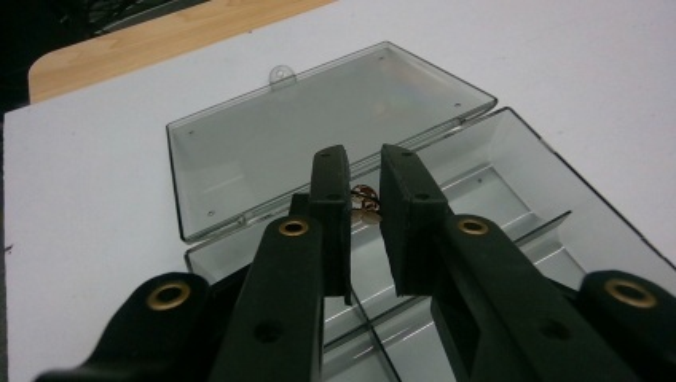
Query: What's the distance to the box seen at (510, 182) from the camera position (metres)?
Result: 0.208 m.
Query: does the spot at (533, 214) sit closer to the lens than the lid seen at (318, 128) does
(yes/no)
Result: Yes.
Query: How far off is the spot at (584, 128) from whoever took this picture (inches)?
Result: 9.2 in.
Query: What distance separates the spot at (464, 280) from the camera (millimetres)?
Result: 66 mm.
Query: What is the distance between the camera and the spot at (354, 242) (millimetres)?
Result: 200 mm.
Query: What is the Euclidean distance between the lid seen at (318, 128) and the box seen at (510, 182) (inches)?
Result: 5.1 in.
